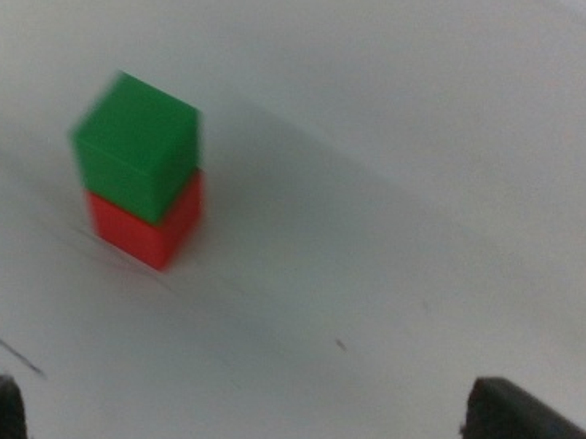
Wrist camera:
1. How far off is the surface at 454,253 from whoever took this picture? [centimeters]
48.3 cm
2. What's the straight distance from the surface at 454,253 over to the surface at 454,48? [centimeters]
18.3 cm
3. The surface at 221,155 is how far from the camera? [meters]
0.497 m
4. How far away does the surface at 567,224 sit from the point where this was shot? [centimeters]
50.8 cm
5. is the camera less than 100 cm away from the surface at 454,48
yes
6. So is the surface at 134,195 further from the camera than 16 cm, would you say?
yes
